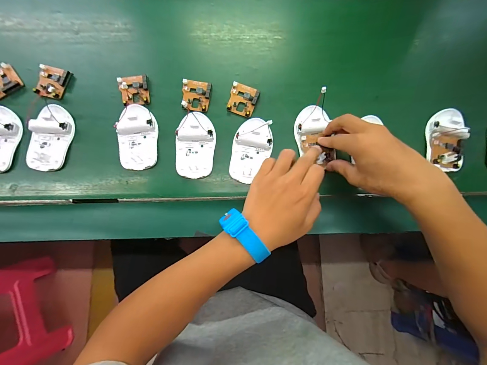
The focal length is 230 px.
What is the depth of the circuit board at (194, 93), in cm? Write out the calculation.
Endpoints: (196, 80), (196, 111)
True span: about 4.8 cm
Span in the image = 111 - 80 = 31 px
Distance = focal length * true span / span in the image = 230 * 4.8 / 31 = 35.6 cm
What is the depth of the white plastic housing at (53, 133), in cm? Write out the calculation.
Endpoints: (50, 103), (50, 171)
True span: about 9.9 cm
Span in the image = 171 - 103 = 68 px
Distance = focal length * true span / span in the image = 230 * 9.9 / 68 = 33.5 cm
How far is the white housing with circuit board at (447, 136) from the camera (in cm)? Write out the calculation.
Endpoints: (447, 108), (447, 172)
True span: about 9.7 cm
Span in the image = 172 - 108 = 64 px
Distance = focal length * true span / span in the image = 230 * 9.7 / 64 = 34.9 cm
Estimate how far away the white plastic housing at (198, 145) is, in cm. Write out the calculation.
Endpoints: (195, 111), (195, 179)
True span: about 9.9 cm
Span in the image = 179 - 111 = 68 px
Distance = focal length * true span / span in the image = 230 * 9.9 / 68 = 33.5 cm
